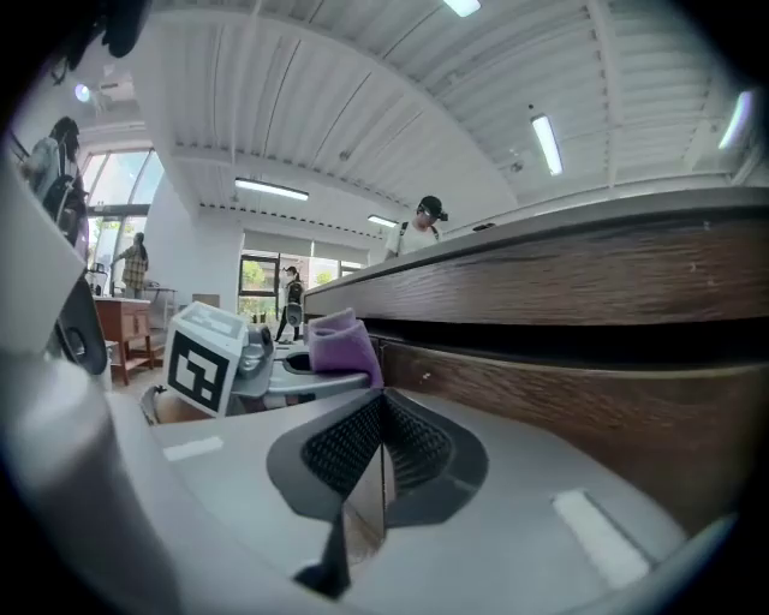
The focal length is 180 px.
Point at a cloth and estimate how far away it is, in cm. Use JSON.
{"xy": [341, 344], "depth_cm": 16.2}
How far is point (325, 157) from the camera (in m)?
2.245
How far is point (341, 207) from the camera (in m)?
3.727
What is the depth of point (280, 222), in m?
3.915
